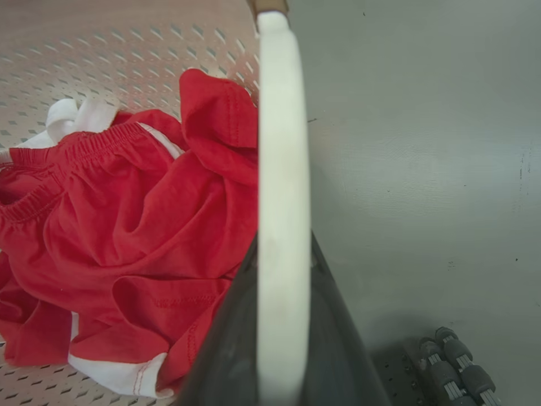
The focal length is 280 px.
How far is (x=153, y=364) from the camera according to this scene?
0.514ft

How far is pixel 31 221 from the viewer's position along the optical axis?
20.5 centimetres

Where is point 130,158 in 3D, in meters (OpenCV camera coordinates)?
(-0.088, -0.028, 0.184)

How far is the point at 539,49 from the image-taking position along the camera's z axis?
27.1 cm

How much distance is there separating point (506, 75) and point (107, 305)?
0.428 metres

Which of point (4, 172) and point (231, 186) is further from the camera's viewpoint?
point (4, 172)

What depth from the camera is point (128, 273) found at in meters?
0.170

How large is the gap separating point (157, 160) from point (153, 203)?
3.5cm

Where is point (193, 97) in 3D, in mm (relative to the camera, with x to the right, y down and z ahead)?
(-41, -56, 158)

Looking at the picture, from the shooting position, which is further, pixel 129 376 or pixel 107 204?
pixel 107 204

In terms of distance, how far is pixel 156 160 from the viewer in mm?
185

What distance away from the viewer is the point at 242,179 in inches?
6.71

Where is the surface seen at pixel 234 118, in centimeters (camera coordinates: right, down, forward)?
(-2.0, -4.7, 16.3)

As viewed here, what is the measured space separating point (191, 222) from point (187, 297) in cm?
4.4

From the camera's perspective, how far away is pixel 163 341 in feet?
0.531

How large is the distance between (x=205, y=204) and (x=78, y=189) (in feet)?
0.290

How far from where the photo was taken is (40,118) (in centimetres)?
23.8

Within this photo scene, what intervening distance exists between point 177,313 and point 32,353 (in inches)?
5.07

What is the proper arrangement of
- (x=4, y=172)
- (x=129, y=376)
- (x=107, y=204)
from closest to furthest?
(x=129, y=376), (x=107, y=204), (x=4, y=172)

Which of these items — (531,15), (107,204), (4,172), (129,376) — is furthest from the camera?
(531,15)

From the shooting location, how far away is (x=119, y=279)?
170mm

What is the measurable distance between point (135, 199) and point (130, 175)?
0.056 ft
